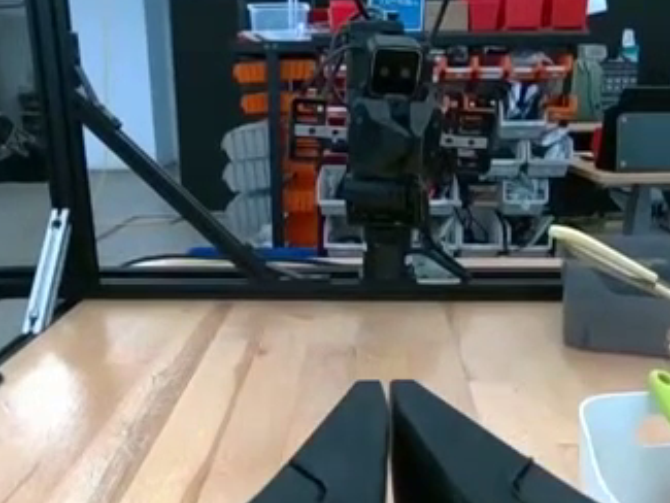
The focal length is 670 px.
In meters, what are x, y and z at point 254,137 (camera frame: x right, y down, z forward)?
(-0.330, -0.462, 2.760)

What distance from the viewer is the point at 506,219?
2.316 m

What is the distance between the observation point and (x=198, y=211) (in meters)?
0.753

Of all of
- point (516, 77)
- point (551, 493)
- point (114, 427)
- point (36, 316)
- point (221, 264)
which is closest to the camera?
point (551, 493)

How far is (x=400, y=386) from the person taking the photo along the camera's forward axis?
0.337 feet

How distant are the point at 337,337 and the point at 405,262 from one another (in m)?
0.149

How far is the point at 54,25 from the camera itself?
0.714 m

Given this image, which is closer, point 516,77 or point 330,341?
point 330,341

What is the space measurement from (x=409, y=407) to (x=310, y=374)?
0.491m

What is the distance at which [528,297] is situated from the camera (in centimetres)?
75.3

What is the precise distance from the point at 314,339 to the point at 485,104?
1745mm

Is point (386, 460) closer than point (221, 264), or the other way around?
point (386, 460)

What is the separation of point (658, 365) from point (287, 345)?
333mm

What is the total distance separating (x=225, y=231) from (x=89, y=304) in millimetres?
179

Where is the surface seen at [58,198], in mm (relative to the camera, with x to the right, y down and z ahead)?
(-311, -58, 749)

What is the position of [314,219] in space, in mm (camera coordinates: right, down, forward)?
(-85, -124, 2711)

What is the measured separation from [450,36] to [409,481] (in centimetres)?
218.3

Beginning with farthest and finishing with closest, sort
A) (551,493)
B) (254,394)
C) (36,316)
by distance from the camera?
(36,316) > (254,394) > (551,493)

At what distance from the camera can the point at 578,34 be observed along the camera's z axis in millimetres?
2122

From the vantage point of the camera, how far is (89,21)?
15.454 ft

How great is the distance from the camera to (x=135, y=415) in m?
0.502

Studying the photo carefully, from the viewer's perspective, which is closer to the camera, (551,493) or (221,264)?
(551,493)

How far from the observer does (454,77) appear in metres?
2.183
